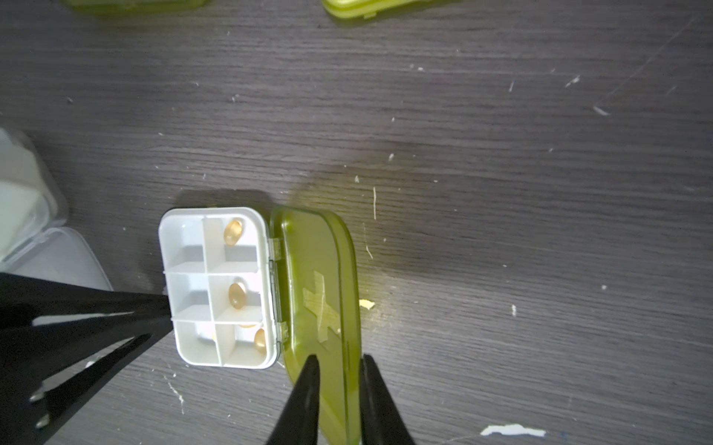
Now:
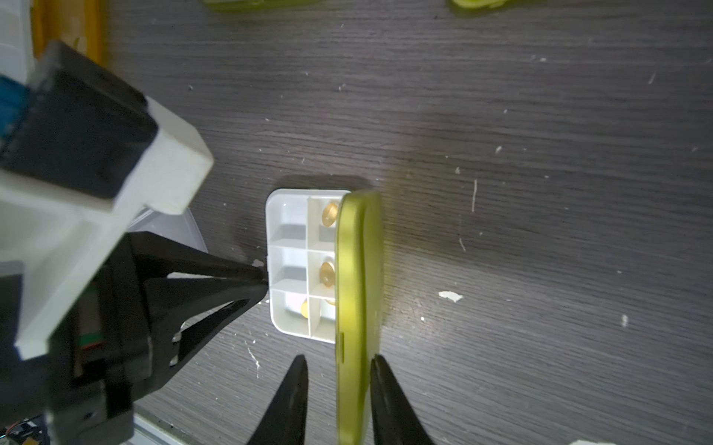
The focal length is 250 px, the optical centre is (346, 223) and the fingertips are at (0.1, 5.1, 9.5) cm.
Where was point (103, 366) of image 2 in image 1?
out of view
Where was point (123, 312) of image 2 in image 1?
out of view
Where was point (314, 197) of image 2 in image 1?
[210, 216]
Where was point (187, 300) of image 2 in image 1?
[52, 351]
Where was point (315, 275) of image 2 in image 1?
[221, 299]
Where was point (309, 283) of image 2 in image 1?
[213, 310]
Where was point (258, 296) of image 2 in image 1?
[163, 328]
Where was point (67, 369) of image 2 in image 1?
out of view
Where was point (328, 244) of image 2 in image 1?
[237, 264]
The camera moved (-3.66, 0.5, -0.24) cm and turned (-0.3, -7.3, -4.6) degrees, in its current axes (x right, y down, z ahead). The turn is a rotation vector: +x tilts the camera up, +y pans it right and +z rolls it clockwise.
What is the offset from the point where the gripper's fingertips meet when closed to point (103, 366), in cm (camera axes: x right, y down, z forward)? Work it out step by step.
In image 1: out of view, so can't triangulate
Depth by eye ≈ 9.5 cm
Right of the camera ≈ -9.2 cm
Down from the camera ≈ 5.1 cm
Offset = (right, down, depth) - fingertips = (-9.2, 5.1, 9.5) - (0.1, 5.1, 9.5) = (-9.3, 0.0, 0.0) cm
Between the fingers? no
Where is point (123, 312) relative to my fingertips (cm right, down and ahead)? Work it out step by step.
In image 1: out of view, so can't triangulate
Depth by eye ≈ 10.6 cm
Right of the camera ≈ -9.4 cm
Down from the camera ≈ 3.5 cm
Offset = (right, down, depth) - fingertips = (-9.4, 3.5, 10.6) - (0.1, 5.1, 9.5) = (-9.5, -1.6, 1.1) cm
Between the fingers? no
